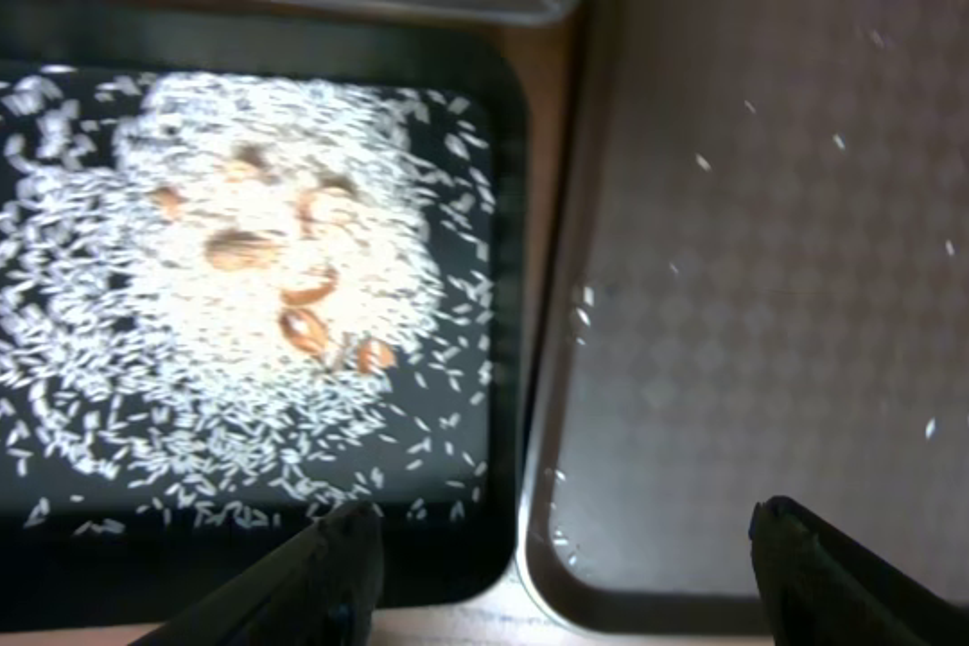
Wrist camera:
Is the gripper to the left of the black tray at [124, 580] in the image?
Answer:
No
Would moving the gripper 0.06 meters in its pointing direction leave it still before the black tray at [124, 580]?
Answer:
Yes
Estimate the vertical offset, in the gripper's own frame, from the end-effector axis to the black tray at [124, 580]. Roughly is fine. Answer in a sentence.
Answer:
Move 0.10 meters down.
